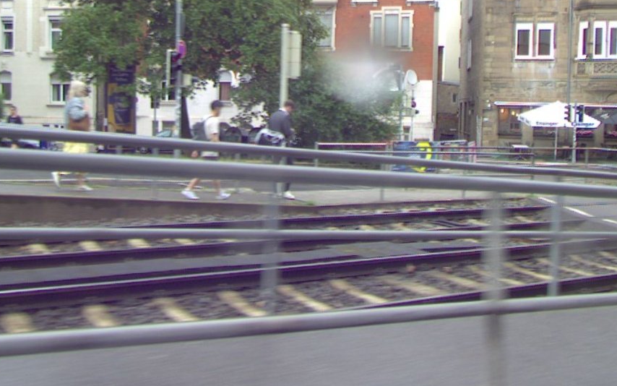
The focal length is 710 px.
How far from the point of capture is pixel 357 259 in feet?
26.0

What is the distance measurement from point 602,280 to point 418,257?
187cm

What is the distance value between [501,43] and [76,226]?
3790 centimetres

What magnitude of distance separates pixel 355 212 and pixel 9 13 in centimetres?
4220

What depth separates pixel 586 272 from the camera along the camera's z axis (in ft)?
25.5

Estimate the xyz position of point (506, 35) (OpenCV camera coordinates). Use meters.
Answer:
(11.58, -8.98, 42.79)

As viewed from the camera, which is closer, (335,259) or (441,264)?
(335,259)

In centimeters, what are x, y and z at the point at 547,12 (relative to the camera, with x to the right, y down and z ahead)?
(1384, -1016, 4245)

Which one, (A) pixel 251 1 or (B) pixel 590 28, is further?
(B) pixel 590 28

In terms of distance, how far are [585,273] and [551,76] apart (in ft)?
123

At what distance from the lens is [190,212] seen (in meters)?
10.9

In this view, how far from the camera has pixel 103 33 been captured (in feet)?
71.2

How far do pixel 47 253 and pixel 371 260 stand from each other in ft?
11.5

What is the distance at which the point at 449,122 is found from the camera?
66.3m

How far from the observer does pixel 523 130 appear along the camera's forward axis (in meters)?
43.4

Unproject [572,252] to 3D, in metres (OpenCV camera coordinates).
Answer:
(3.37, 0.71, 9.69)

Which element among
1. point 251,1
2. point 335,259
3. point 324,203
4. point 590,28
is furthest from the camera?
point 590,28

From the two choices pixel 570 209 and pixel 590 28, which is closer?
pixel 570 209

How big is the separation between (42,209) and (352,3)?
36.3 meters

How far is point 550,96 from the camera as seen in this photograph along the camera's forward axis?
132 feet

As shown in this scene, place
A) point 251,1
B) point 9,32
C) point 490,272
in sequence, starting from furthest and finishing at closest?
1. point 9,32
2. point 251,1
3. point 490,272

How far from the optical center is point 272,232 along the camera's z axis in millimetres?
3776

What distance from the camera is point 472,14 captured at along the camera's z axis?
4770 centimetres
